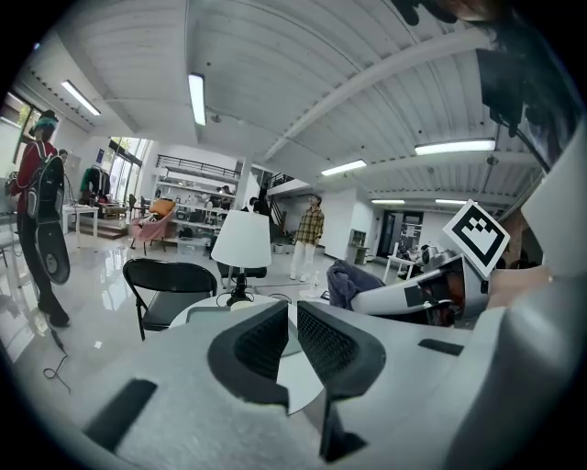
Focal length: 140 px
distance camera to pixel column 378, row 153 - 2.4 m
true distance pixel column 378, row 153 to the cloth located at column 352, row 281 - 3.3 m
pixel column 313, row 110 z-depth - 1.7 m
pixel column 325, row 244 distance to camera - 5.1 m
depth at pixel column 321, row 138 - 2.4 m
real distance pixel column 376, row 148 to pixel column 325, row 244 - 3.6 m
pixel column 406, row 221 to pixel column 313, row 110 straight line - 5.2 m
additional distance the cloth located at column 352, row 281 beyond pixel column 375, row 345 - 0.1 m
